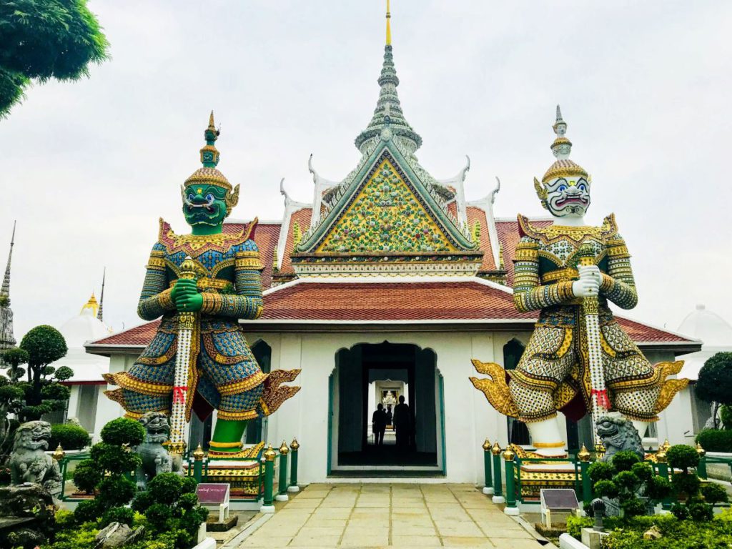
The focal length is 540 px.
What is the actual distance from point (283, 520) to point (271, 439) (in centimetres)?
309

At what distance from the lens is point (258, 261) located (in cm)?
790

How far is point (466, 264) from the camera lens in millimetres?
10977

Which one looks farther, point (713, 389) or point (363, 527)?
point (713, 389)

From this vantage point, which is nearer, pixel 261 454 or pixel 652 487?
pixel 652 487

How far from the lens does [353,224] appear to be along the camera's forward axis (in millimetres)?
11344

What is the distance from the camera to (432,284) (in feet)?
35.4

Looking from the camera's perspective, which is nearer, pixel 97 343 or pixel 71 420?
pixel 97 343

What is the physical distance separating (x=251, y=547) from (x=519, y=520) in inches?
122

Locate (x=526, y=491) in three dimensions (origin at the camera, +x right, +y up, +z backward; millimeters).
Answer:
(1997, -2699, -6723)

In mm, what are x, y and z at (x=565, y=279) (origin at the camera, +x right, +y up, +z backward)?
(2715, -63, -7344)

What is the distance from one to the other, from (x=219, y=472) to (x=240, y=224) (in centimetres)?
941

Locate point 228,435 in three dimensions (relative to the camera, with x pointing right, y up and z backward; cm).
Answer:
(-188, -220, -737)

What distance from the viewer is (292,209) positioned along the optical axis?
15.0 m

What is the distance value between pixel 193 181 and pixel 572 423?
852cm

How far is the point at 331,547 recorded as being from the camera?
508 centimetres

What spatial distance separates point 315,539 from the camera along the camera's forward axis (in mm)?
5418

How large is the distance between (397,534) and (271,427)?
425 cm

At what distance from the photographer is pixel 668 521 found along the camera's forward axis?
4.48 meters

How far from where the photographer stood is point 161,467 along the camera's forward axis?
5453mm

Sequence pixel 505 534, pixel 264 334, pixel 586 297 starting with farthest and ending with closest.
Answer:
pixel 264 334 → pixel 586 297 → pixel 505 534

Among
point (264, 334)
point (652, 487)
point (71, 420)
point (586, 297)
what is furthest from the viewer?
point (71, 420)

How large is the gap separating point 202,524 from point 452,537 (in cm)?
247
